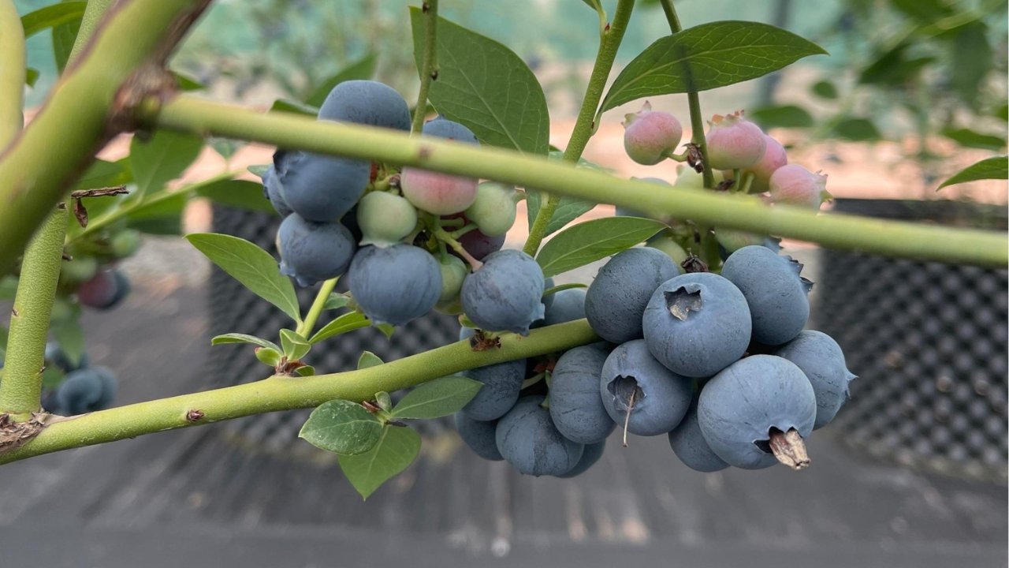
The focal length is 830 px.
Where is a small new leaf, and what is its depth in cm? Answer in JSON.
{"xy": [593, 241], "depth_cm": 13.7}
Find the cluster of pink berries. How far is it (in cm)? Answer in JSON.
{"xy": [727, 155], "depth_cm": 14.8}
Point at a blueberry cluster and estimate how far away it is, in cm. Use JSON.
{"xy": [668, 370], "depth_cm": 13.4}
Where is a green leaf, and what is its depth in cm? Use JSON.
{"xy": [706, 60], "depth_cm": 13.8}
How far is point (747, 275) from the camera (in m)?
0.135
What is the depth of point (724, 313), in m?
0.127
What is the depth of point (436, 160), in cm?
8.2
